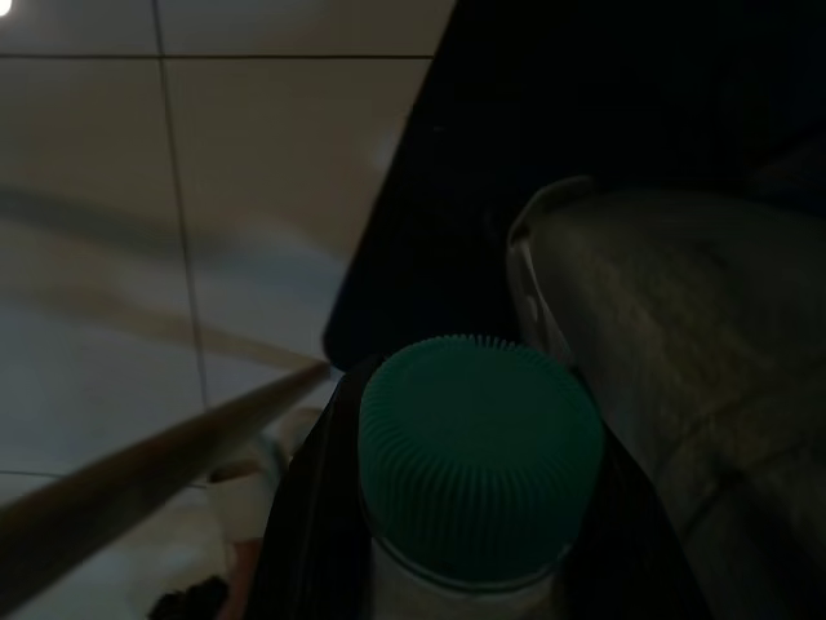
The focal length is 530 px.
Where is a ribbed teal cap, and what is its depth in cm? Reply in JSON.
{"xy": [480, 435], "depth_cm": 6.3}
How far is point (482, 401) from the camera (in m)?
0.07
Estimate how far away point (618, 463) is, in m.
0.07
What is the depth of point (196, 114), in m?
0.57
